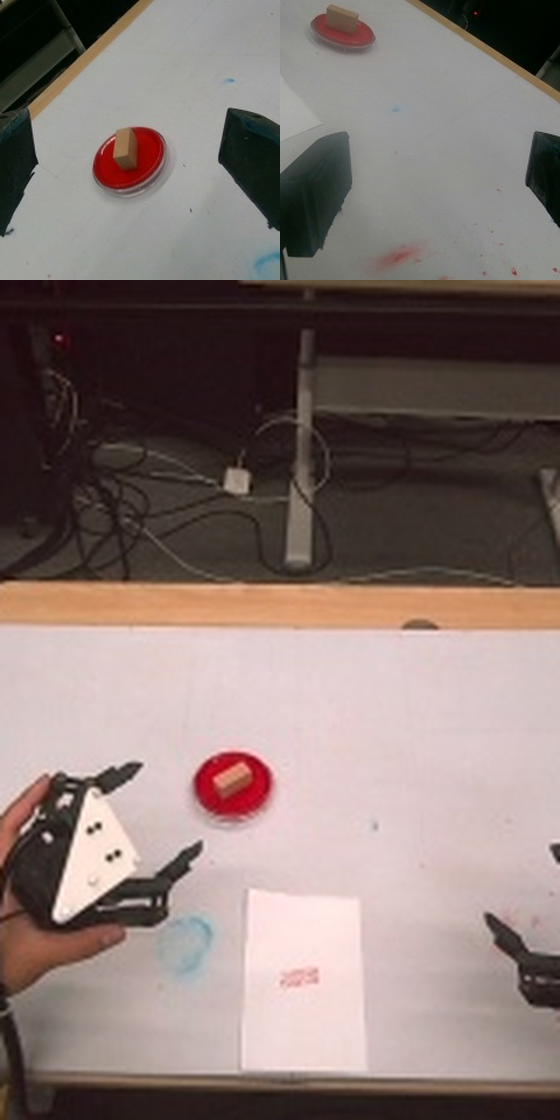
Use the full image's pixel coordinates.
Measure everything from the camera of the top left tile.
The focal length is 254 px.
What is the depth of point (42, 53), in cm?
175.2
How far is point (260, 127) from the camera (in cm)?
8.6
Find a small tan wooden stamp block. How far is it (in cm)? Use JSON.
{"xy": [125, 147], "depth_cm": 23.1}
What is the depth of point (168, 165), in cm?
24.4
